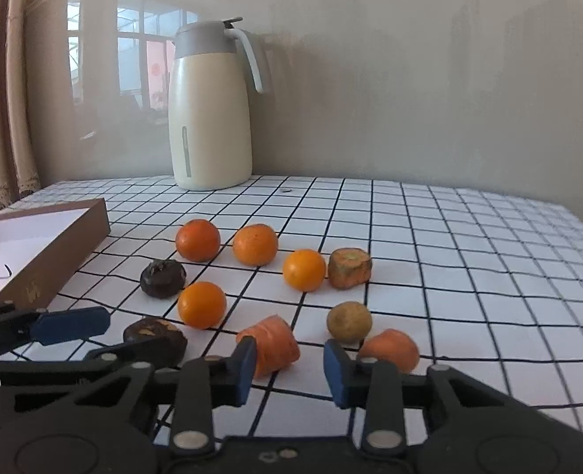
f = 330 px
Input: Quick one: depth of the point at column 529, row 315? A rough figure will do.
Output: ~210 millimeters
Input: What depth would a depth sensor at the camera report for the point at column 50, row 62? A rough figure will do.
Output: ~600 millimeters
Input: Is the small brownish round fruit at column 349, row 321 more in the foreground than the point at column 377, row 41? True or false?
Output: True
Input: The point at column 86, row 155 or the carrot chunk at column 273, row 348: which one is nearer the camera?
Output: The carrot chunk at column 273, row 348
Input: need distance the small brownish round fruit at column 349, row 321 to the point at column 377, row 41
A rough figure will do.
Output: ~477 millimeters
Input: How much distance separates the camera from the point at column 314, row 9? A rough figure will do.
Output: ~463 millimeters
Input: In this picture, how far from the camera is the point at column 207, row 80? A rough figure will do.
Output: ~445 millimeters
